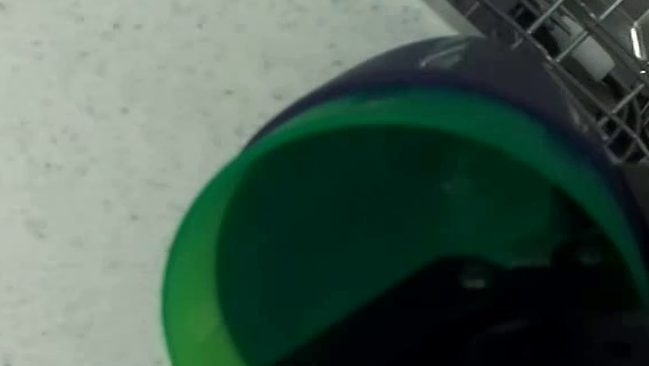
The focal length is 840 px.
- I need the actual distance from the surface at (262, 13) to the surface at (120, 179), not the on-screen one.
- Approximately 6.1 cm.
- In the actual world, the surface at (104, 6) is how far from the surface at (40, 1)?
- Approximately 1.6 cm.
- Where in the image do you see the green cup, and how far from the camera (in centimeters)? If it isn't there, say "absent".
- (395, 190), 20.1 cm
